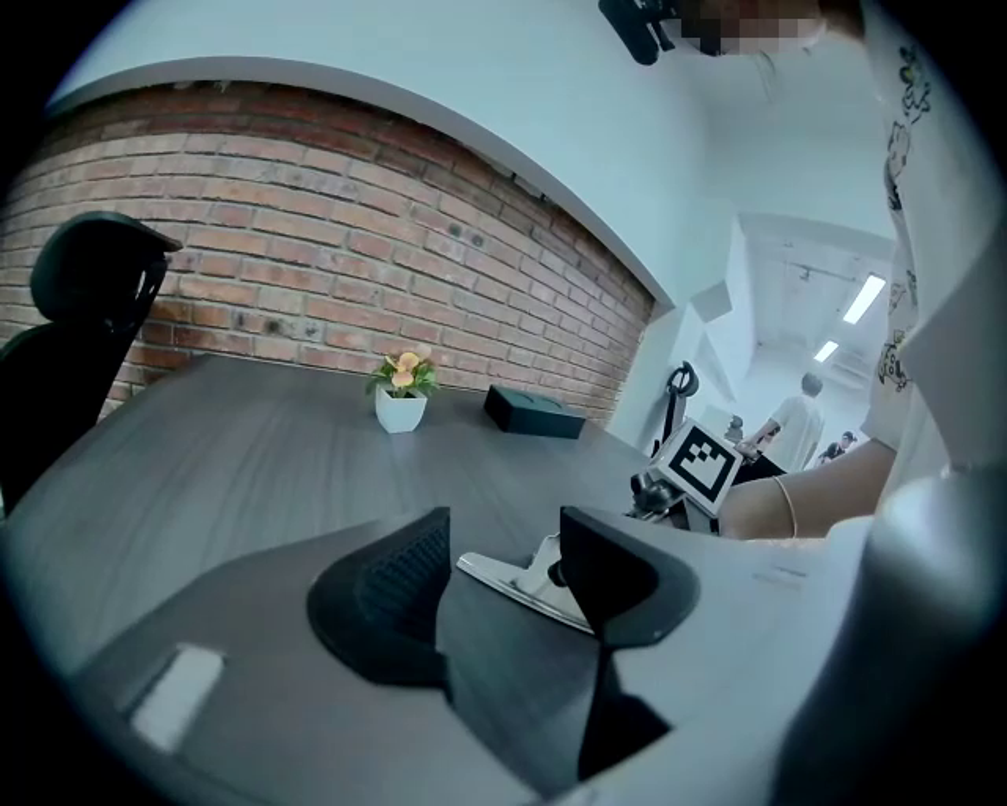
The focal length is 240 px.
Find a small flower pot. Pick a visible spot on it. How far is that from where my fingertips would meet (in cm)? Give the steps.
Where the fingertips would meet: at (523, 507), depth ≈ 11.0 cm
Small flower pot: at (400, 416), depth ≈ 37.2 cm
Ahead = object depth − fingertip depth = 37.2 − 11.0 = 26.2 cm
Right of the fingertips ≈ -18.4 cm
Down from the fingertips ≈ -2.4 cm
Straight-line distance = √(ahead² + right² + down²) = √(26.2² + (-18.4)² + (-2.4)²) = 32.1 cm
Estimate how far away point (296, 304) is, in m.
0.428
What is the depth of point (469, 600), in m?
0.167
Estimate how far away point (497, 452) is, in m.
0.440
